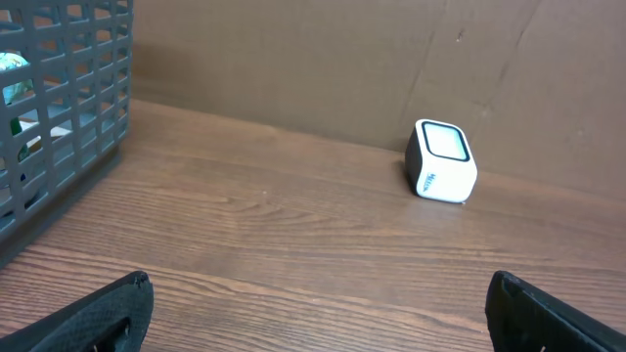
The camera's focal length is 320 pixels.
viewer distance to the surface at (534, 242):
44.8 cm.
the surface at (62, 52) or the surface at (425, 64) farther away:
The surface at (425, 64).
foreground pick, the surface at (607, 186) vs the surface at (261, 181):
The surface at (261, 181).
